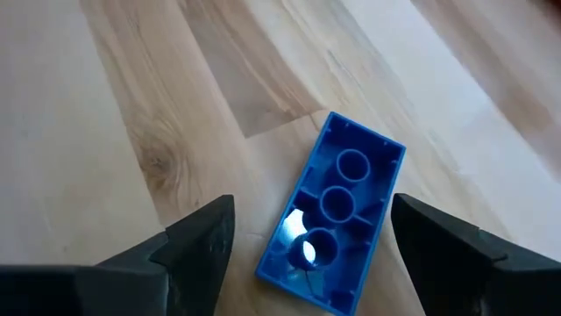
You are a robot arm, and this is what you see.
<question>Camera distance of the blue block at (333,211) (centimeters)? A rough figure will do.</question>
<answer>approx. 11 cm</answer>
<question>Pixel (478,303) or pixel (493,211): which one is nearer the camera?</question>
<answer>pixel (478,303)</answer>
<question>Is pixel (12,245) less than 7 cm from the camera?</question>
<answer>no</answer>
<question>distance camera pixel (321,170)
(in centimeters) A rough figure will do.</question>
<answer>approx. 12 cm</answer>
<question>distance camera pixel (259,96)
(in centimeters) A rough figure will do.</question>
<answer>approx. 13 cm</answer>
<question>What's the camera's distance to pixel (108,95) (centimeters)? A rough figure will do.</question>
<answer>approx. 12 cm</answer>
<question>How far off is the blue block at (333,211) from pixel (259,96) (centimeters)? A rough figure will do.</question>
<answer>approx. 6 cm</answer>
